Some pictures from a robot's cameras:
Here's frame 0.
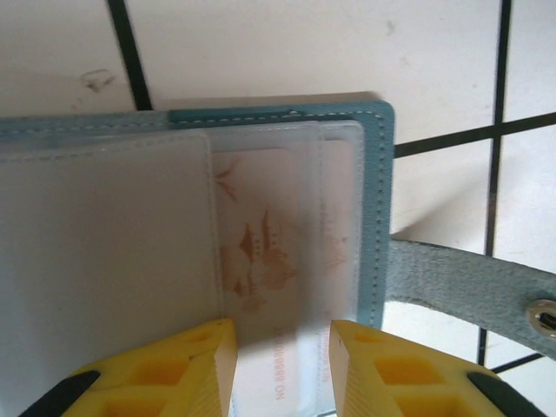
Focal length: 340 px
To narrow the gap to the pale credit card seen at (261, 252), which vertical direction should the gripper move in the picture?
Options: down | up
up
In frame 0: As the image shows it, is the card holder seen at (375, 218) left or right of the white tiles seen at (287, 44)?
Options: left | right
right
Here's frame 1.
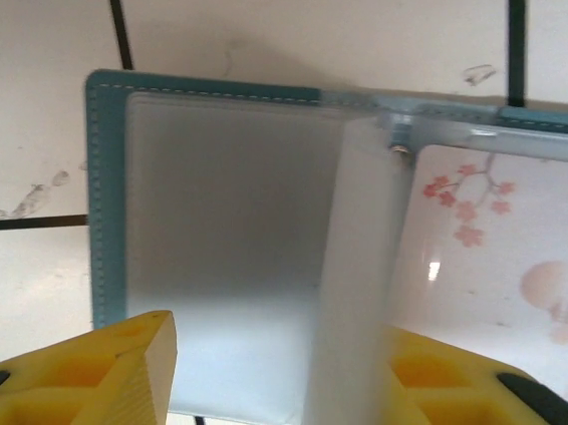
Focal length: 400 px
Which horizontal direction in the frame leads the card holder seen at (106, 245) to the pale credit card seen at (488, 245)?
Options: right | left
right
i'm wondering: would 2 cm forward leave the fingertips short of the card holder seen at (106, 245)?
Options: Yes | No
Yes
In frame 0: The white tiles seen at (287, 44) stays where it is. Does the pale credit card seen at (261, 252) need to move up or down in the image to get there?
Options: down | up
up
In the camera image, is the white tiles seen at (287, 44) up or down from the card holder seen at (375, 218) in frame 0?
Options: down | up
up
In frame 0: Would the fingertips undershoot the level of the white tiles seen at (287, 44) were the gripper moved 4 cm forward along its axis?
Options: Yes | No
No
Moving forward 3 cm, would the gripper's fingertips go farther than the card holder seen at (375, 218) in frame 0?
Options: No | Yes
Yes
